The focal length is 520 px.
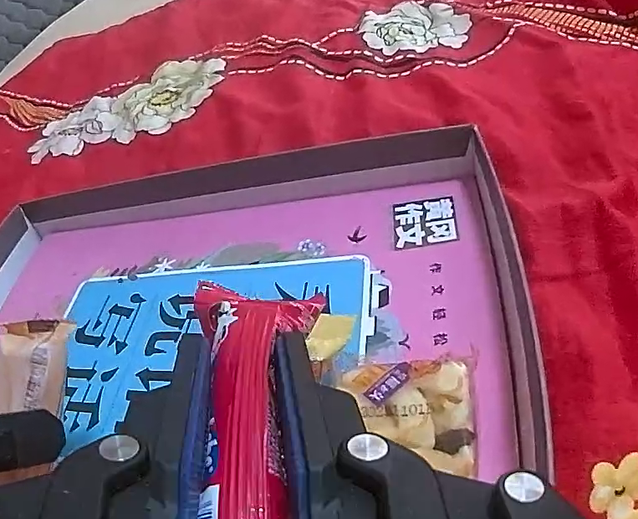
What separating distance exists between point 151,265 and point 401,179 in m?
0.144

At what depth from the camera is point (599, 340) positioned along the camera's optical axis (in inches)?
6.92

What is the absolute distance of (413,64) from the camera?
13.51 inches

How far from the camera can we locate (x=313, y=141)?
31.0 centimetres

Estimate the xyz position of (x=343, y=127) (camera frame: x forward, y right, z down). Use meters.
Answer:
(0.313, 0.016, -0.081)

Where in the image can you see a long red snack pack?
(251, 467)

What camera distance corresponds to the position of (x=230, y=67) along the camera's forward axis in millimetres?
413

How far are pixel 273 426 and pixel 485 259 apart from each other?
0.481ft

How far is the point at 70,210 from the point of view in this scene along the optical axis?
309 millimetres

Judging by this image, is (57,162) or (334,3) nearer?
(57,162)

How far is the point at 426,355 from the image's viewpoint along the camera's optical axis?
0.195 m

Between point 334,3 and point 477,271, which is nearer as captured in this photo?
point 477,271

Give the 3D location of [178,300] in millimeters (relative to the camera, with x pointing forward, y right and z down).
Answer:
(248, -69, 21)

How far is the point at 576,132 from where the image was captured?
9.86 inches

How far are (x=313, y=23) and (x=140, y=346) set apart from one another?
33.8 cm

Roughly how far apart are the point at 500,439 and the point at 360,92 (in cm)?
24.6

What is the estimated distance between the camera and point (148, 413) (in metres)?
0.089
